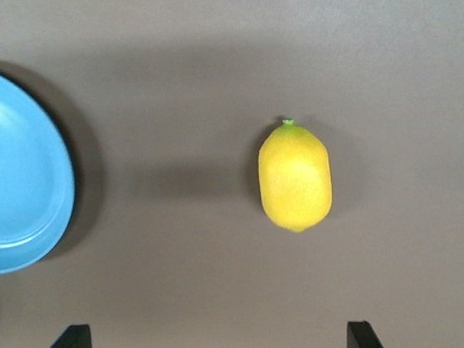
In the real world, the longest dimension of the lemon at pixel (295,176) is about 91 mm.
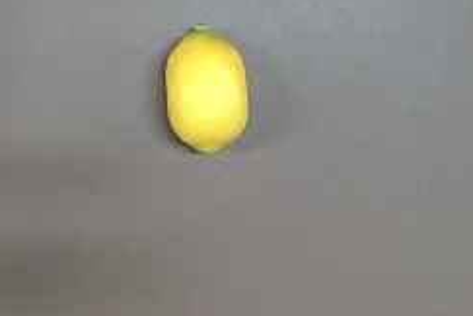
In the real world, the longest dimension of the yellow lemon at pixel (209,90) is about 89 mm.
